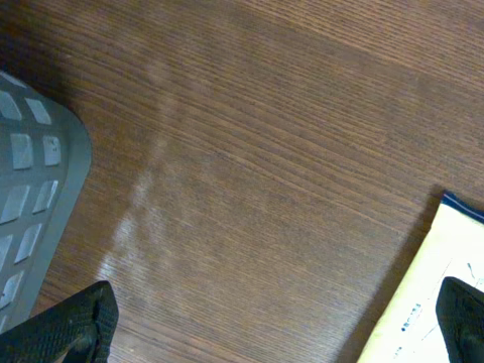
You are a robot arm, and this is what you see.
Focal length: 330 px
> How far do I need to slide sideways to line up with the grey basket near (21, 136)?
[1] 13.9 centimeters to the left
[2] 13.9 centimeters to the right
1
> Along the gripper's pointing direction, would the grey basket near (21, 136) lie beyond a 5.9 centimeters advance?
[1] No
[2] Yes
2
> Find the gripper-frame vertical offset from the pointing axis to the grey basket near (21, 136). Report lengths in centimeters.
1.7 centimeters up
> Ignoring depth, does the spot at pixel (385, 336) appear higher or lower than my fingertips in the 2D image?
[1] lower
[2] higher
1
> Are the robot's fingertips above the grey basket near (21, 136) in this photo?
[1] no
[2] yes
1
